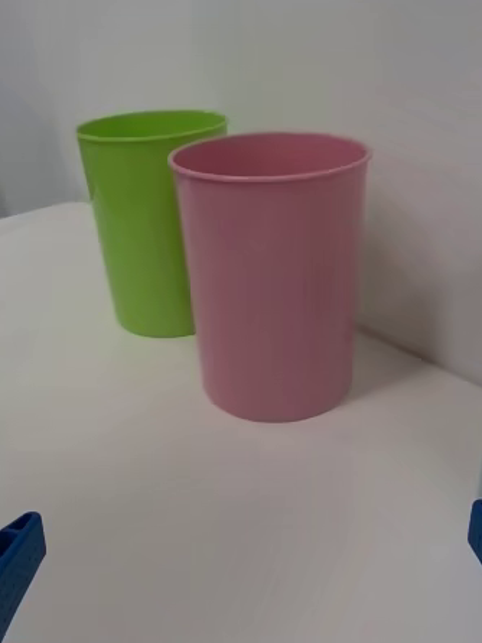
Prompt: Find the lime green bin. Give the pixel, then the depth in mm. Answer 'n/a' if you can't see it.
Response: (146, 221), 595mm

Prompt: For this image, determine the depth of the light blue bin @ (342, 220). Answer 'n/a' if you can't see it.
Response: n/a

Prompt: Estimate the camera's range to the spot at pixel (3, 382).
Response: 598mm

